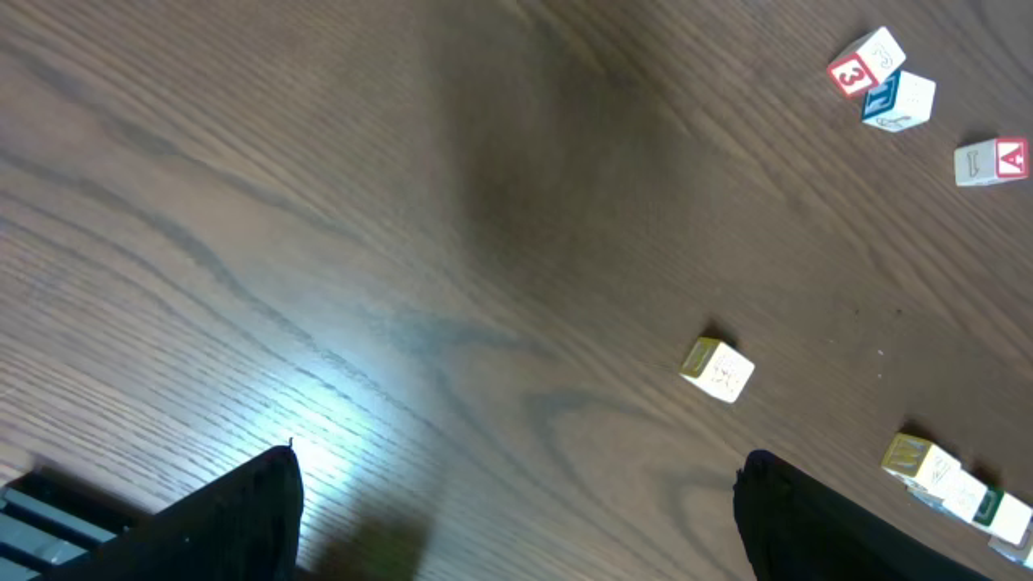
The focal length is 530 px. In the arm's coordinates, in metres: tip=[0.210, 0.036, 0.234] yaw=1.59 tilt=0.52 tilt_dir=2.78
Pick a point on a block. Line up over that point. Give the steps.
Block: at (715, 368)
Going straight down, the gripper lands at: (439, 352)
Gap right in the image ≈ 0.176 m
Gap up in the image ≈ -0.010 m
Image right, in the arm's axes = (cos(yaw), sin(yaw)) = (cos(1.59), sin(1.59)) = (-0.019, 1.000)
Image up, in the arm's axes = (-sin(yaw), cos(yaw)) = (-1.000, -0.019)
Move = gap right × image right + gap up × image up = 0.176 × (-0.019, 1.000) + (-0.010) × (-1.000, -0.019) = (0.007, 0.176) m
Goal = tip + move = (0.210, 0.036) + (0.007, 0.176) = (0.217, 0.212) m
Distance to move = √(0.007² + 0.176²) = 0.176 m
Already lined up (within 0.02 m)? 0.176 ≥ 0.02, so no
